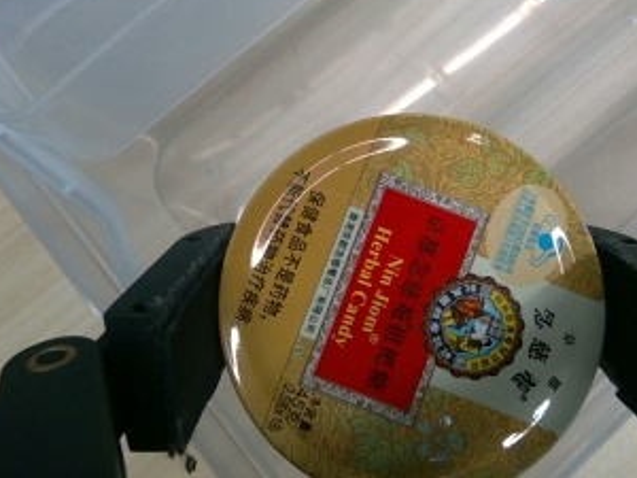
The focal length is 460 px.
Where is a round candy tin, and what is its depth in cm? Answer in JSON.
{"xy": [410, 298], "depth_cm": 7.7}
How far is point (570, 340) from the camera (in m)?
0.077
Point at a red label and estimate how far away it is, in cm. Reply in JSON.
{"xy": [374, 357], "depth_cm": 7.7}
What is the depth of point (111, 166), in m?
0.222
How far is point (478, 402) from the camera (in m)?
0.076
